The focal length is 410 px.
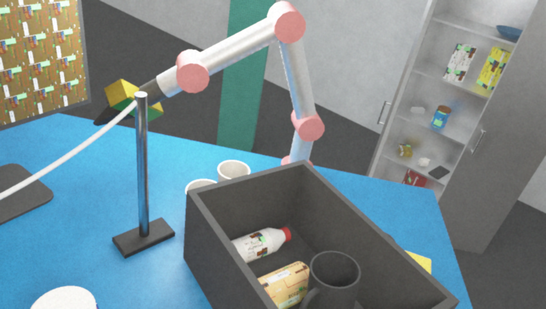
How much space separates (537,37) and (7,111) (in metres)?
1.779

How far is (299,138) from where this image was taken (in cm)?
99.5

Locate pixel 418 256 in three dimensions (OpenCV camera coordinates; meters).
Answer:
(0.302, 0.212, 0.844)

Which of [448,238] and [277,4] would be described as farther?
[448,238]

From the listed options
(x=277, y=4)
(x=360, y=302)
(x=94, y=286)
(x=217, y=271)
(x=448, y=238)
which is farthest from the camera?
(x=448, y=238)

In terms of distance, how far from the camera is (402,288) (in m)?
0.664

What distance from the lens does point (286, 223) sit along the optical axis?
2.976 ft

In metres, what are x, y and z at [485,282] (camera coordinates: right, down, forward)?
(1.075, 0.645, 2.050)

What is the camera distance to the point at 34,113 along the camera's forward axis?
32.52 inches

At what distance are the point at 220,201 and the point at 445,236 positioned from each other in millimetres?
564

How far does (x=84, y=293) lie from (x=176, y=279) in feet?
0.713

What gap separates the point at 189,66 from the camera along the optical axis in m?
0.798

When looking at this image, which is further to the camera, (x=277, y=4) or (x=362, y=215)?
(x=277, y=4)

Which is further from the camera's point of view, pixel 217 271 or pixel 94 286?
pixel 94 286

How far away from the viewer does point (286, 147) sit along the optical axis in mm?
2805

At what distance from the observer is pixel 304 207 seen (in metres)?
0.848

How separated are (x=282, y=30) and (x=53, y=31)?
0.443 meters

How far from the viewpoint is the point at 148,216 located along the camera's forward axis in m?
0.776

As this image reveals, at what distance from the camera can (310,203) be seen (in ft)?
2.718

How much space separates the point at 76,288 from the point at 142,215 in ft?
0.730

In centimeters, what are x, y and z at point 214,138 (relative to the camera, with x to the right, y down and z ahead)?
(-39.9, -10.7, 274.9)

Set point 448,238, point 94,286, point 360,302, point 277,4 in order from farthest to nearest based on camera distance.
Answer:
point 448,238 → point 277,4 → point 360,302 → point 94,286

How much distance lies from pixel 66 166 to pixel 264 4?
1517mm
